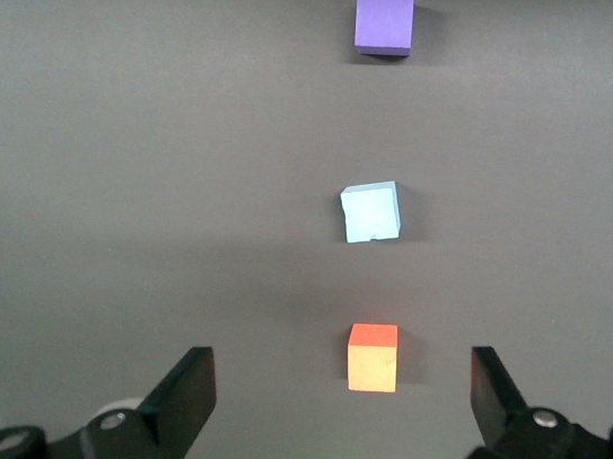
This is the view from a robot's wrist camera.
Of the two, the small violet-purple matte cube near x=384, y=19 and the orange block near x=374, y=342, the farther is the orange block.
